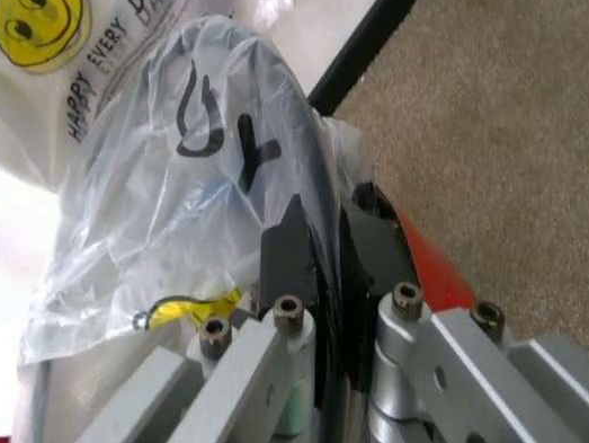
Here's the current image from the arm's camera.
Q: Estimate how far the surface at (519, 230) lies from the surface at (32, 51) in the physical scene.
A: 48.5 cm.
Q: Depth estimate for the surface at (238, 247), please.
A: 14.9 cm.
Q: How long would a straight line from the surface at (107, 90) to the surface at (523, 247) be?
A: 44.5 cm.
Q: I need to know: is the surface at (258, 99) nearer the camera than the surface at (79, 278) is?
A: Yep.
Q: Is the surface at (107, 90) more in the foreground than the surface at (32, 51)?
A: Nope.
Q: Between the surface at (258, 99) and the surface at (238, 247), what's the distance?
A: 4.5 cm.
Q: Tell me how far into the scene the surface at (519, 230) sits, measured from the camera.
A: 37.1 cm.
